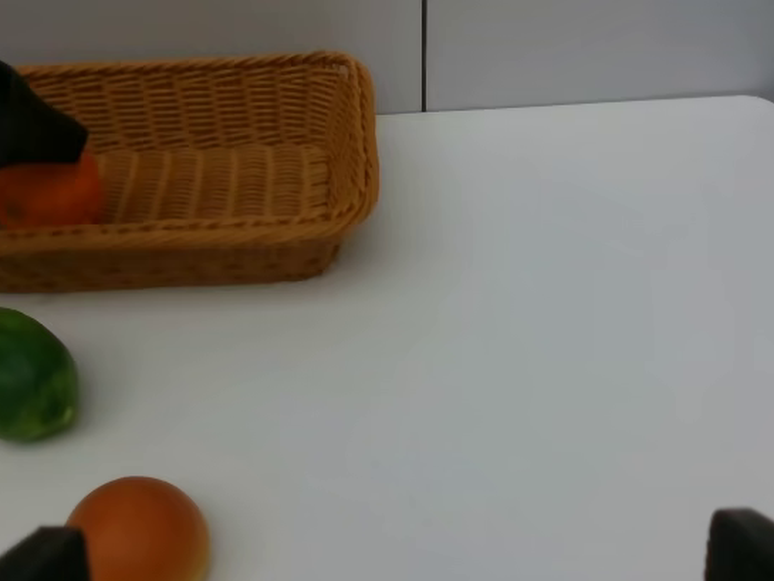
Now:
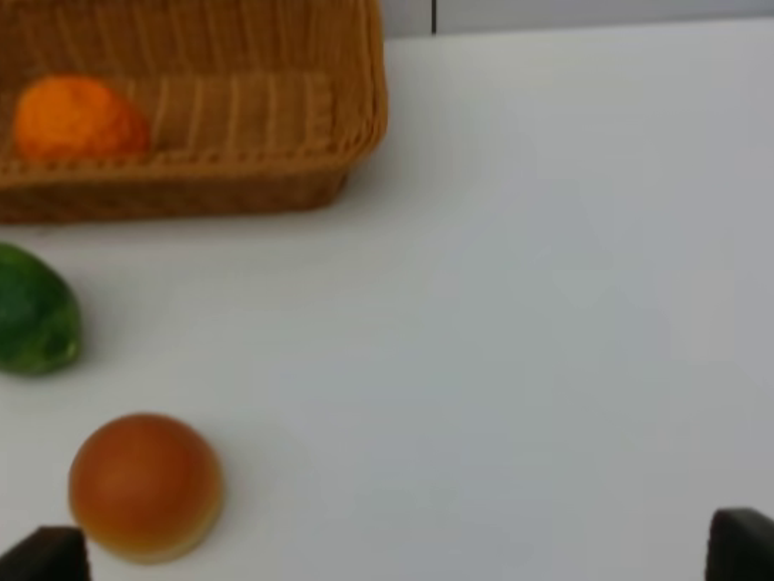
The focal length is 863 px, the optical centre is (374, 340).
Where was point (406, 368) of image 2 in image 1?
[395, 433]
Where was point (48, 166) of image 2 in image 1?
[54, 233]
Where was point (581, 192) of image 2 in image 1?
[566, 262]
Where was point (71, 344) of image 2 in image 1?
[68, 409]
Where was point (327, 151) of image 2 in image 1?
[321, 219]
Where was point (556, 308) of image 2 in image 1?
[541, 375]
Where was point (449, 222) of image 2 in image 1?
[438, 290]
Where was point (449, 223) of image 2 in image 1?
[438, 291]
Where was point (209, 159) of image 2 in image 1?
[208, 227]
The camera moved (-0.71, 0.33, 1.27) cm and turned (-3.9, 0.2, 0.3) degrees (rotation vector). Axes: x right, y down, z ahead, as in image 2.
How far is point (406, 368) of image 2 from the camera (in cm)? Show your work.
Same point in image 1: (395, 433)
Lens distortion: small
Without the rotation = (395, 433) rotated by (3.9, -0.2, -0.3) degrees = (392, 374)
Disparity in x = 392 − 406 = -14 px
Pixels from centre = 392 − 374 = 18 px
Depth = (focal length × move right − pixels from centre × move ahead) / disparity = (863 × (-0.71) − 18 × 1.27) / (-14) = (-612.73 − 22.86) / (-14) = -635.59 / (-14) = 45.4 cm
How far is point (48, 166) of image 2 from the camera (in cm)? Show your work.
Same point in image 1: (54, 233)
Lens distortion: small
Without the rotation = (54, 233) rotated by (3.9, -0.2, -0.3) degrees = (46, 174)
Disparity in y = 174 − 166 = 8 px, too small to triangulate
Depth ≈ 46.6 cm
